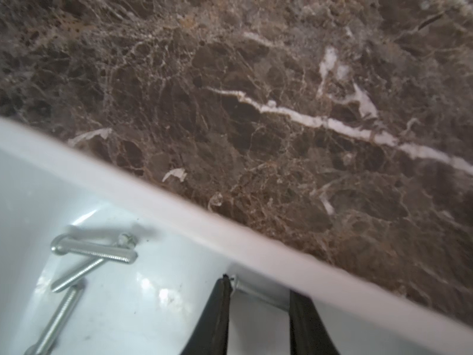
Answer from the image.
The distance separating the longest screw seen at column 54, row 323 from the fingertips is 10 cm.
